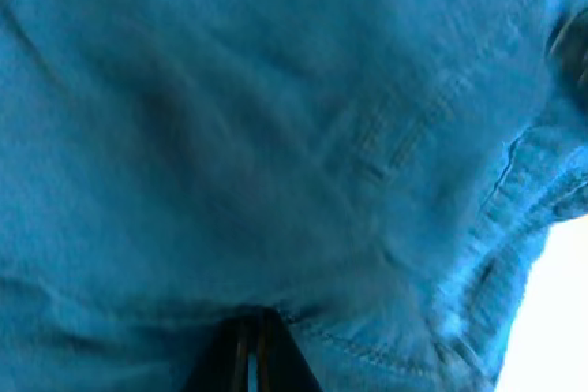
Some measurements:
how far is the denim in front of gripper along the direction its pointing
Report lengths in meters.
0.035 m.
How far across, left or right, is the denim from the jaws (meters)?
Left 0.047 m.
